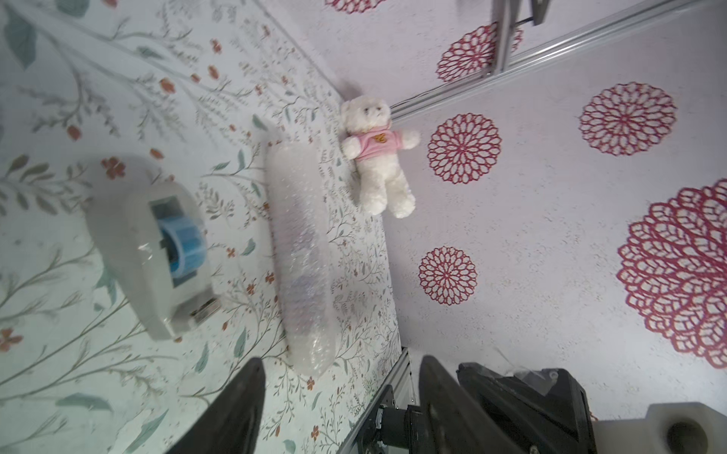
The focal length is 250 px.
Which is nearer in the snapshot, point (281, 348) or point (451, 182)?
point (281, 348)

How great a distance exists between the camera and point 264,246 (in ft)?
1.070

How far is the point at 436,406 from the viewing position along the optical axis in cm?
7.9

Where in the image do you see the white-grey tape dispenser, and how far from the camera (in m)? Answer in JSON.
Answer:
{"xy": [157, 251], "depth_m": 0.179}

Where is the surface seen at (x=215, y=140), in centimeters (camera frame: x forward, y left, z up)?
(28.4, 14.5, 8.8)

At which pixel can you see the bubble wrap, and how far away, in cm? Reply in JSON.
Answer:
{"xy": [301, 256], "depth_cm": 32.1}

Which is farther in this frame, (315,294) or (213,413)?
(315,294)

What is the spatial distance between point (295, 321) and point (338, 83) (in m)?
0.567

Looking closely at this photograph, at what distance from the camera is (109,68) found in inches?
8.08

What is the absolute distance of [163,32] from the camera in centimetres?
25.0

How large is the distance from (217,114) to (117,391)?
0.840ft

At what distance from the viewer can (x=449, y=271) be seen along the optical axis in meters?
0.806

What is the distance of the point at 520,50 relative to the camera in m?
0.695

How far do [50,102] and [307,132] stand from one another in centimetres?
33.1

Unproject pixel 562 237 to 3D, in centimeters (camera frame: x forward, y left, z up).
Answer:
(67.9, -58.1, -3.1)

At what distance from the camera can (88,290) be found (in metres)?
0.173

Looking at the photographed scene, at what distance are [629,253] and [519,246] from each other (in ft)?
0.726

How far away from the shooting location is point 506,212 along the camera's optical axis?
0.742m

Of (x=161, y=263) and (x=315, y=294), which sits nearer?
(x=161, y=263)
